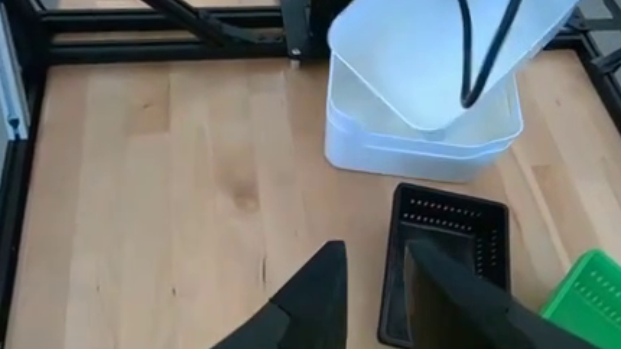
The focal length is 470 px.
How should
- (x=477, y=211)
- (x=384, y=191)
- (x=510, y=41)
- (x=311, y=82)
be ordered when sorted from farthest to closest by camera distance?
(x=311, y=82) > (x=384, y=191) > (x=477, y=211) > (x=510, y=41)

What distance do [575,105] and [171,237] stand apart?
1.804ft

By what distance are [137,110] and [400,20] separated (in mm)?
321

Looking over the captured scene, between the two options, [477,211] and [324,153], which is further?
[324,153]

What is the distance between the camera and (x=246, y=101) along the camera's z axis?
1.901 feet

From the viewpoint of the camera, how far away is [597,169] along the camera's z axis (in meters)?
0.573

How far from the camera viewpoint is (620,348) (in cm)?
44.3

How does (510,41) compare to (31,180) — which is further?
(31,180)

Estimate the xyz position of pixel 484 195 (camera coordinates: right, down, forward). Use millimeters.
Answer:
(203, 24, 537)

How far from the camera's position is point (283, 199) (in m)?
0.513

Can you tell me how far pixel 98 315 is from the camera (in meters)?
0.432

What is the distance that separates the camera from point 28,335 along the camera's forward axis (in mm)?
418

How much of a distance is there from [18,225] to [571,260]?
585mm

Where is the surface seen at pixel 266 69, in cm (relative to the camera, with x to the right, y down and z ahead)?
(-5.7, -13.5, 61.0)

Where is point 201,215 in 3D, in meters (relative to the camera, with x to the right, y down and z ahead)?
(-0.115, 0.044, 0.494)

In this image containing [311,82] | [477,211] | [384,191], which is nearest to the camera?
[477,211]

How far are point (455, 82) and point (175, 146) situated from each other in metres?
0.312

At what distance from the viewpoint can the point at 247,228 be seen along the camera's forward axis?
19.32 inches

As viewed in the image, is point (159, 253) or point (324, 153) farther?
point (324, 153)

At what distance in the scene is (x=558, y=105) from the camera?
2.050 feet

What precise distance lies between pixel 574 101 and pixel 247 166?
0.453 meters

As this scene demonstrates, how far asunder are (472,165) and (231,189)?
0.866 ft

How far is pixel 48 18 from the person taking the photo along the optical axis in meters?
0.588
